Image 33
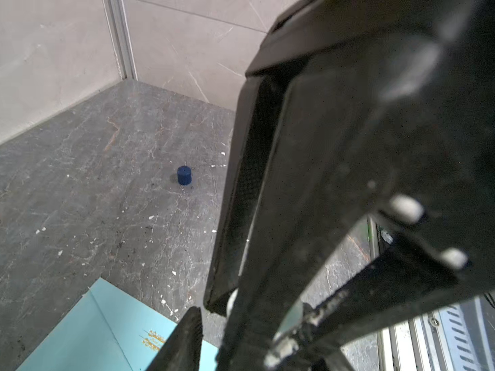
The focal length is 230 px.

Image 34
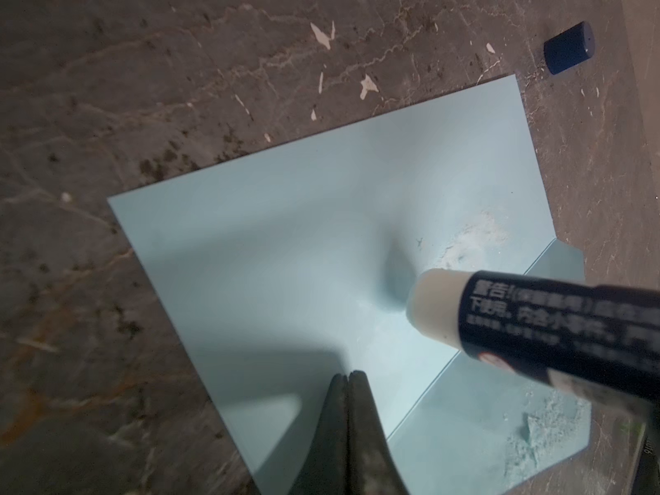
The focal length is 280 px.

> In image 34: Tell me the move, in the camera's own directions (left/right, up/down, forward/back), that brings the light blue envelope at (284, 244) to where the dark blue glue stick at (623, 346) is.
Right by 7.3 centimeters; down by 1.7 centimeters; back by 3.8 centimeters.
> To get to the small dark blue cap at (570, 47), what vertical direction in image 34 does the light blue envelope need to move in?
Up.
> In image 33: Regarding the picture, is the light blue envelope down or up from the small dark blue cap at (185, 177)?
Down.
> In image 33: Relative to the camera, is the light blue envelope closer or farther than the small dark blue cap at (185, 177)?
Closer.
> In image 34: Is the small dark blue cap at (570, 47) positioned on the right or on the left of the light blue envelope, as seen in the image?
Right.
